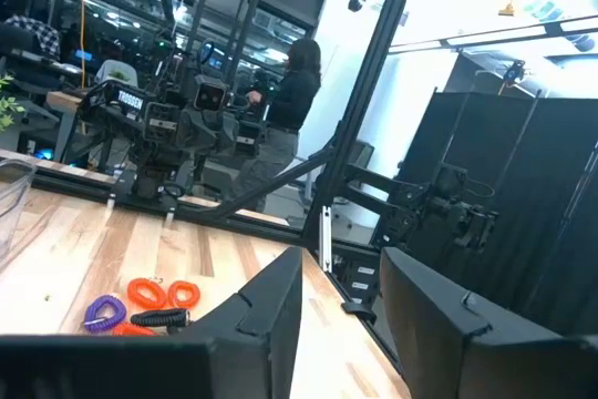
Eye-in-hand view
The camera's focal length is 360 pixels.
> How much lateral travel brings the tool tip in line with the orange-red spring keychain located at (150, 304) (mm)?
Left 207 millimetres.
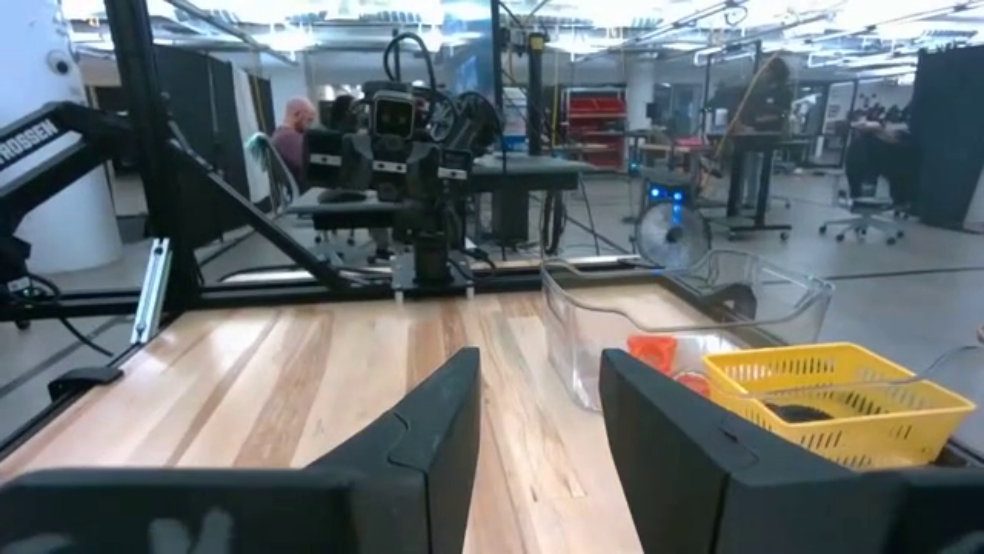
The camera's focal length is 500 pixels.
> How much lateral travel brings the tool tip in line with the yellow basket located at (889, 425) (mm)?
Right 263 millimetres.
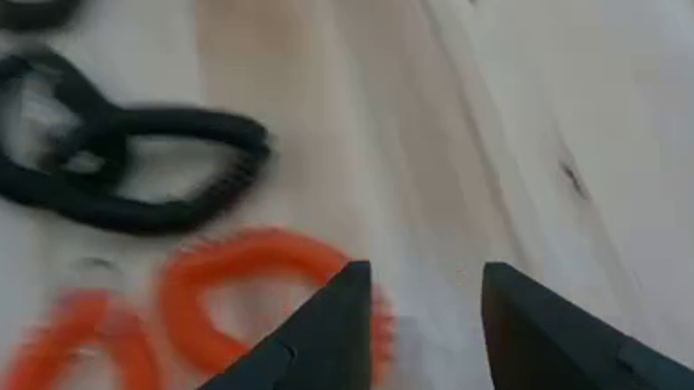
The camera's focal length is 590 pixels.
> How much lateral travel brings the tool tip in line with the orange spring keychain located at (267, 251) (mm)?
Left 37 millimetres.
